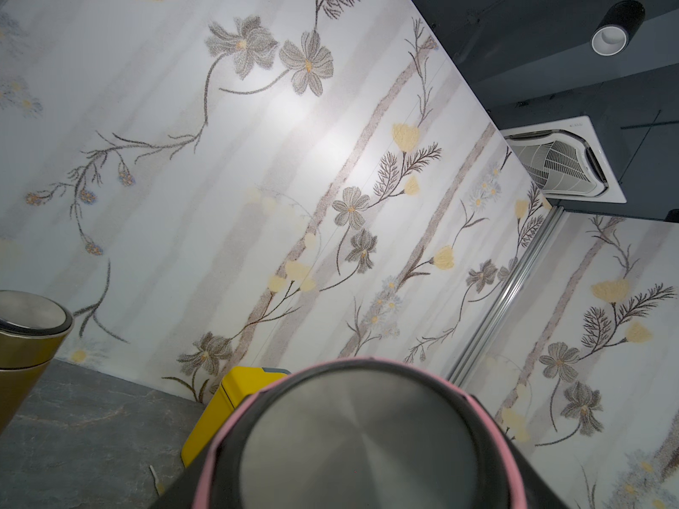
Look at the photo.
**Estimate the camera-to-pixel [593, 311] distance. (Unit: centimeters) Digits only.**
69.6

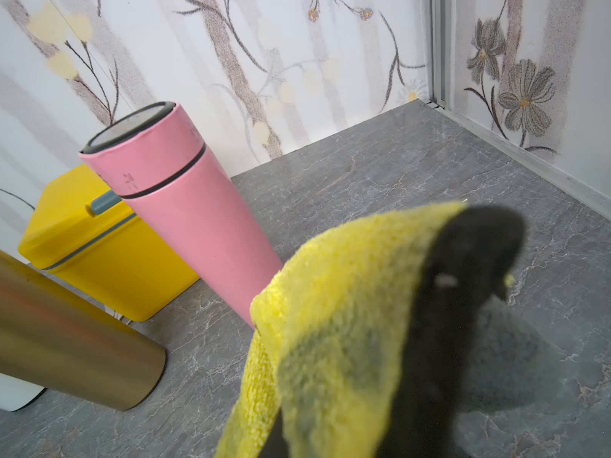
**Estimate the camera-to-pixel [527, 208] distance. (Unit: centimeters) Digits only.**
27.8

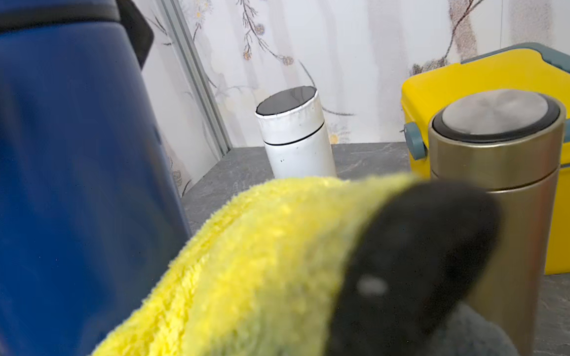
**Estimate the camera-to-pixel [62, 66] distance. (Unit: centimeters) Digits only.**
6.9

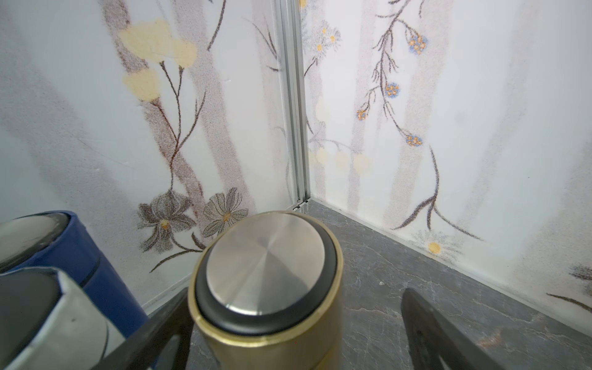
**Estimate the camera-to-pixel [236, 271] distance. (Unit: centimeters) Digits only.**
8.0

